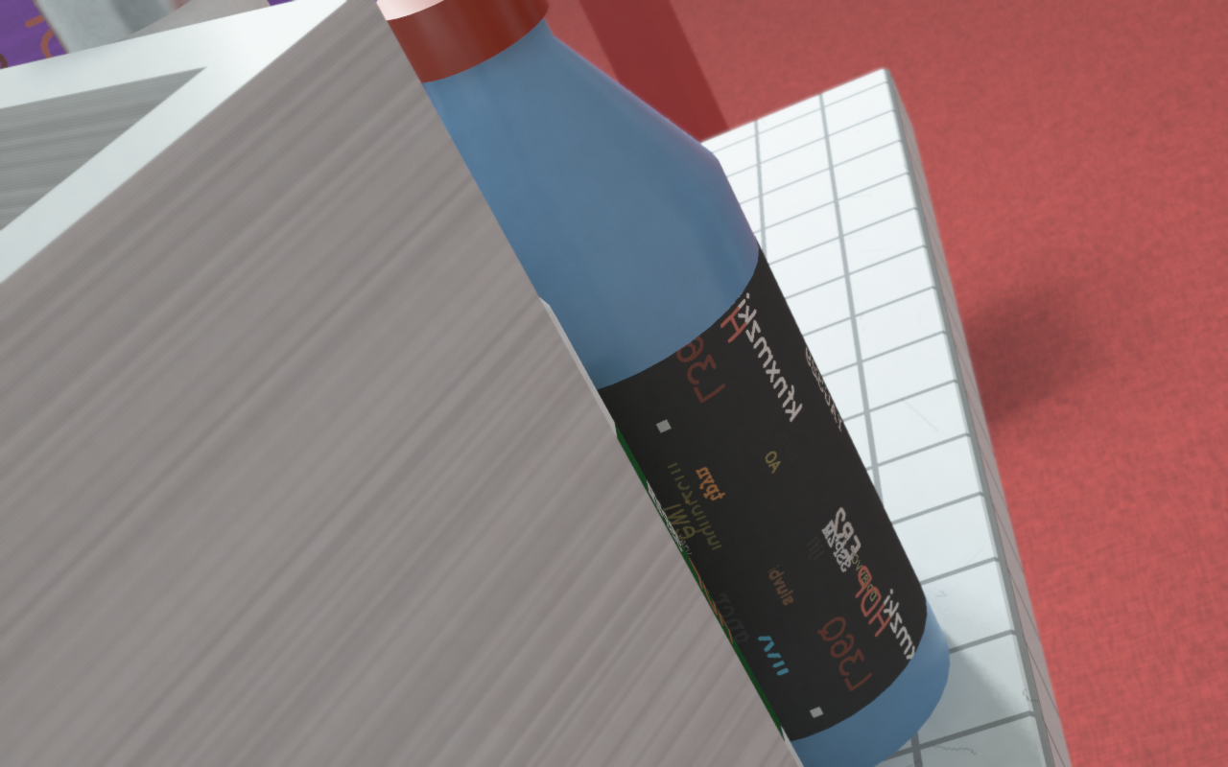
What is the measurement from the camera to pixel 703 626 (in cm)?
23.4

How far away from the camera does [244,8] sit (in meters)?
0.27

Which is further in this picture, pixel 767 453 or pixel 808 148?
pixel 808 148

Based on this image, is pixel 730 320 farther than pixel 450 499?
Yes

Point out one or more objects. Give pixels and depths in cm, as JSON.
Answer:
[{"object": "bottle", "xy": [693, 370], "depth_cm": 33.8}]

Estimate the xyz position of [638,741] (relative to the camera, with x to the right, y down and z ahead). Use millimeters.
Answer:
(3, 45, 225)

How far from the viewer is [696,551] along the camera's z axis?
0.35 metres

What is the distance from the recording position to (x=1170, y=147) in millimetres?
2143

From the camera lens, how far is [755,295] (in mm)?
347

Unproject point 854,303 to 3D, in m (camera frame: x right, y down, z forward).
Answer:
(0.073, -0.024, 0.550)

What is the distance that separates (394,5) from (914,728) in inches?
7.33

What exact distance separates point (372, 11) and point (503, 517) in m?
0.06

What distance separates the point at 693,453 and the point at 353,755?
161 millimetres

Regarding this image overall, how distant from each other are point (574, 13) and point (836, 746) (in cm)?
332.5

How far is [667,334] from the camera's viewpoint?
0.33 metres

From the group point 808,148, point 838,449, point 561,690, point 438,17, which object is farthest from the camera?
point 808,148

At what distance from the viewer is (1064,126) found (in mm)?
2304

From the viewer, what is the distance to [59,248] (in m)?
0.17
